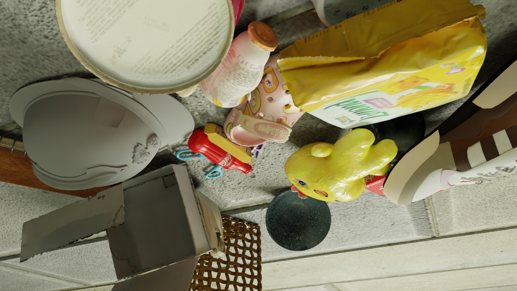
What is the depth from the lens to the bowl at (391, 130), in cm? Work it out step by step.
Edge pixels: (356, 128), (425, 125)
Actual size across the line of sight ≈ 10.6 cm
Size in the image = √((425 - 356)² + (128 - 125)²) = 69 px
Focal length ≈ 370 px
Distance from the camera = focal length × actual size / size in the image = 370 × 10.6 / 69 = 56.8 cm
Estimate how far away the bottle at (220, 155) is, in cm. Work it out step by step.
Edge pixels: (193, 132), (249, 173)
Actual size across the line of sight ≈ 11.3 cm
Size in the image = √((249 - 193)² + (173 - 132)²) = 69 px
Distance from the camera = focal length × actual size / size in the image = 370 × 11.3 / 69 = 60.6 cm
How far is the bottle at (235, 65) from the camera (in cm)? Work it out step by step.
Edge pixels: (270, 28), (212, 103)
Actual size across the line of sight ≈ 10.8 cm
Size in the image = √((270 - 212)² + (103 - 28)²) = 95 px
Distance from the camera = focal length × actual size / size in the image = 370 × 10.8 / 95 = 42.1 cm
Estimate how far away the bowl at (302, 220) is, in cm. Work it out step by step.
Edge pixels: (265, 220), (331, 220)
Actual size across the line of sight ≈ 14.1 cm
Size in the image = 331 - 265 = 66 px
Distance from the camera = focal length × actual size / size in the image = 370 × 14.1 / 66 = 79.0 cm
